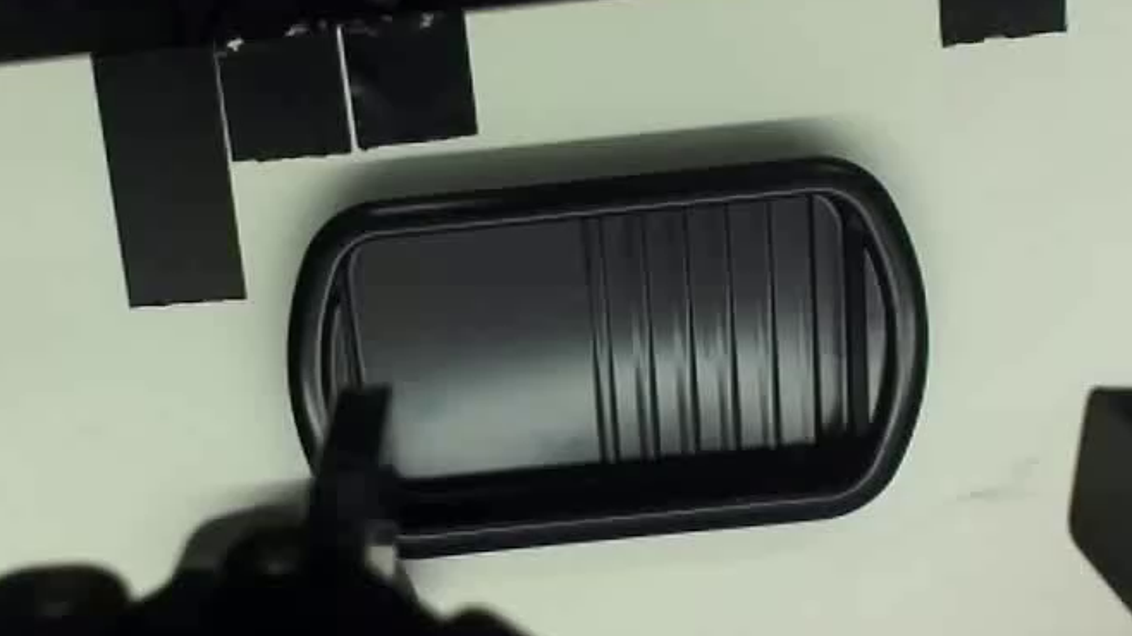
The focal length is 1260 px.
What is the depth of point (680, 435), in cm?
54.0
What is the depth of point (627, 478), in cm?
53.8
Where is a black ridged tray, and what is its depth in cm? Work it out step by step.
Pixel: (613, 519)
Edge pixels: (290, 390), (928, 327)
Size in the image = √((928 - 290)² + (390 - 327)²) = 641 px
Real size ≈ 26.3 cm
Distance from the camera = focal length · real size / size in the image = 1260 · 26.3 / 641 = 51.7 cm
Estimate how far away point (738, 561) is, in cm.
57.1
